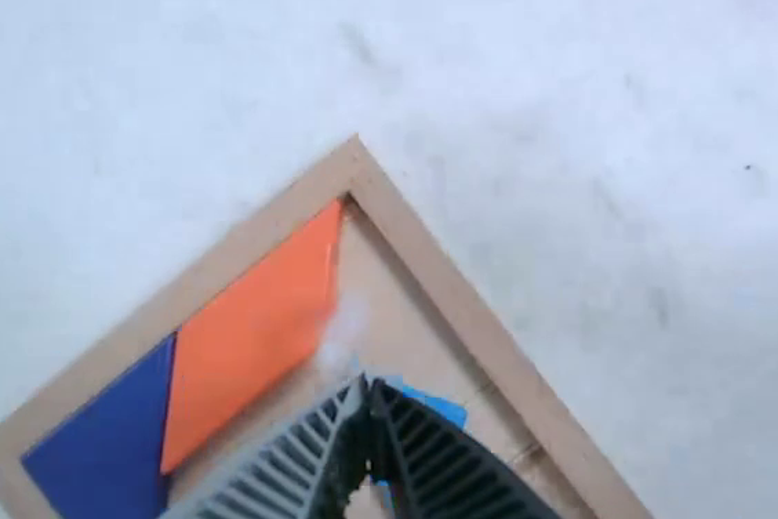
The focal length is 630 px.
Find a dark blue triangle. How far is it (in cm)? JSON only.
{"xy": [98, 461], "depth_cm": 14.3}
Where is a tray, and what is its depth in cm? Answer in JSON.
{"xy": [168, 319], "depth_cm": 14.6}
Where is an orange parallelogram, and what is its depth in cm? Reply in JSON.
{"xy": [254, 330], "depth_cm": 14.4}
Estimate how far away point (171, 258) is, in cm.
14.8
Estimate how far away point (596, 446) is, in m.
0.144
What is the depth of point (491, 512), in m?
0.093
